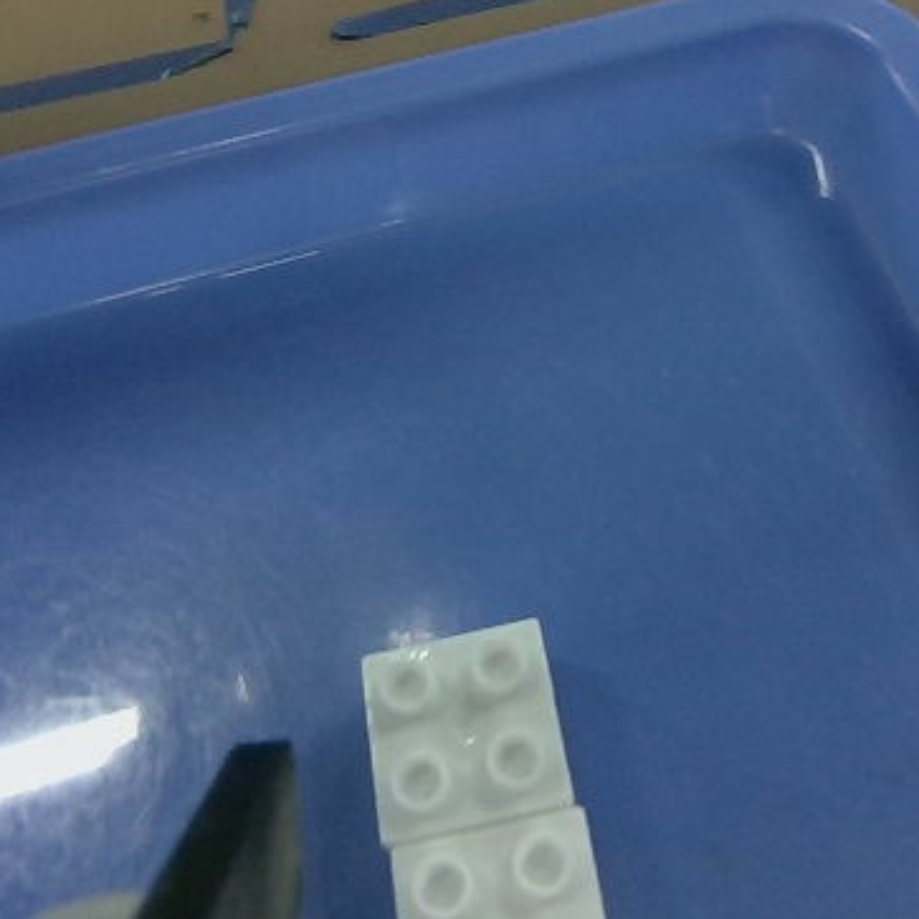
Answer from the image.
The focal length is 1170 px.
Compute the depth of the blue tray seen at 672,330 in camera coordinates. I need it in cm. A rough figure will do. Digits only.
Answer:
26
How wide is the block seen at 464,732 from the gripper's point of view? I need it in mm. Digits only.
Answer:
32
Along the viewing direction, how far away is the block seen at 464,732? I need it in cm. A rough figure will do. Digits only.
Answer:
20
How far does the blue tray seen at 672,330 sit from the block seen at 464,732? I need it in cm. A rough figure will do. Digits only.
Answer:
10
